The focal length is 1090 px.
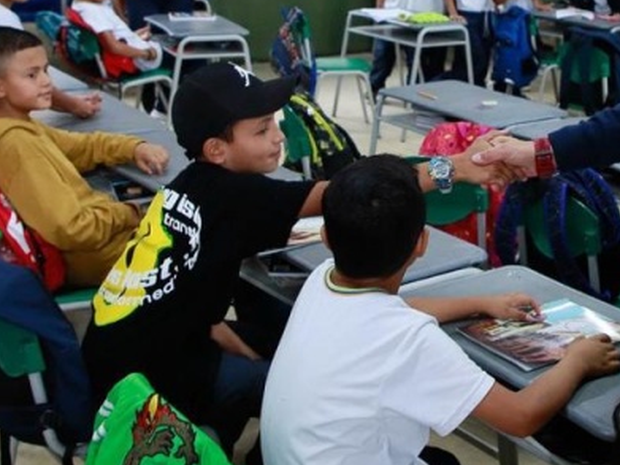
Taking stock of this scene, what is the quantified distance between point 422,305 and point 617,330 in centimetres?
35

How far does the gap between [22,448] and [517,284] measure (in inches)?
62.7

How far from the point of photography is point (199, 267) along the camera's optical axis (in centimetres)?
219

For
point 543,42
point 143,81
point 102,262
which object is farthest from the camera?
point 543,42

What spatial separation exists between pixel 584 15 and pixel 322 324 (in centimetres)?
517

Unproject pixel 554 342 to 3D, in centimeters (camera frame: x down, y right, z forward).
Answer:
(19, 41, 184)

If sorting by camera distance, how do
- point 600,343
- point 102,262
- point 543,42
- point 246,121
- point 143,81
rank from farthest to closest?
1. point 543,42
2. point 143,81
3. point 102,262
4. point 246,121
5. point 600,343

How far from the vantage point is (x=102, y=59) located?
542 cm

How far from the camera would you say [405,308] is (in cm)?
164

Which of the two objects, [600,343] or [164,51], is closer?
[600,343]

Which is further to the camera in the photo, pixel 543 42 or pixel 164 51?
pixel 543 42

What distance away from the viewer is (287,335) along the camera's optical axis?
1.73 metres

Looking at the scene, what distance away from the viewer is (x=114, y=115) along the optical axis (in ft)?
12.4

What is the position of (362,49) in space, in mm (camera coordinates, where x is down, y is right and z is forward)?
(-1538, 436, 9157)

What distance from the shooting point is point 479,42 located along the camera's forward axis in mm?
6516

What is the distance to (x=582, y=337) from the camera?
1.81 metres

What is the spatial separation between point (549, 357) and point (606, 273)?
102 centimetres

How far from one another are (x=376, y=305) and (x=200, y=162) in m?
0.73

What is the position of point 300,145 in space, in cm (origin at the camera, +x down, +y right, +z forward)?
(-29, -3, 360)

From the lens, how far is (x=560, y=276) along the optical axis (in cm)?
269

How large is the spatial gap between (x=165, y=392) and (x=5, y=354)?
0.33 meters

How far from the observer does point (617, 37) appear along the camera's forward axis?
18.4 feet

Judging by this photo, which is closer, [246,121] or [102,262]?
[246,121]
